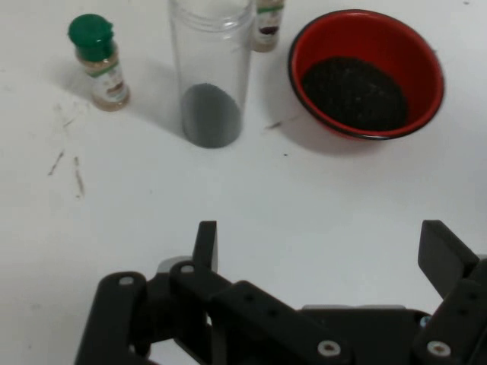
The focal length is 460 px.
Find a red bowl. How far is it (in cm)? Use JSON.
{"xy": [373, 37], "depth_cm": 49.2}
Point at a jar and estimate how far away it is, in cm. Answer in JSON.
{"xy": [210, 30], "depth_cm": 31.2}
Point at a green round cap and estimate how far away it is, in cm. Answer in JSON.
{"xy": [90, 33], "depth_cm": 39.3}
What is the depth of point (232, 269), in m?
0.420
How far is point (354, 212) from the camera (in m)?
0.451
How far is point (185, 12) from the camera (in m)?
0.310
